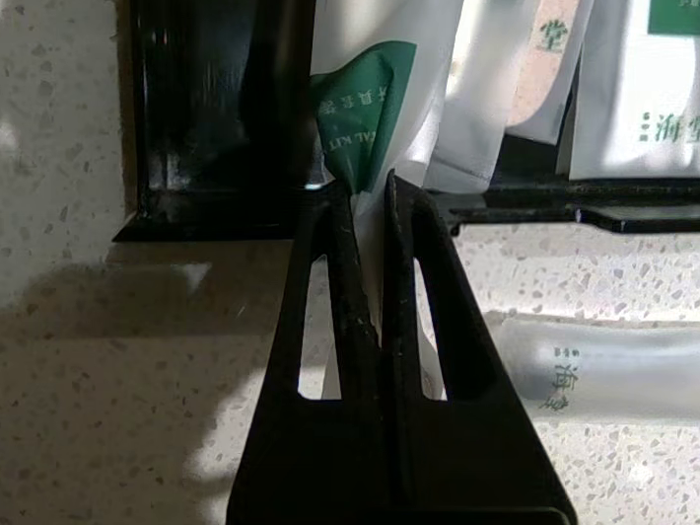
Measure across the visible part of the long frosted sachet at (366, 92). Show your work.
Actual span ≈ 3.1 cm
Opposite edges: (310, 88), (442, 98)
Span in the image = √((442 − 310)² + (98 − 88)²) = 132 px
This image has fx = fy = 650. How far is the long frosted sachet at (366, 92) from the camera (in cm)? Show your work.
Depth = focal length × actual span ÷ span in the image = 650 × 3.1 ÷ 132 = 15.3 cm
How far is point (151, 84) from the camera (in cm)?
18.5
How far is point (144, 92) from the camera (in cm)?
18.5
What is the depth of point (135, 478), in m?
0.22
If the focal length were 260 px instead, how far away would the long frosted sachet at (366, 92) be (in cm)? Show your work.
Depth = focal length × actual span ÷ span in the image = 260 × 3.1 ÷ 132 = 6.1 cm
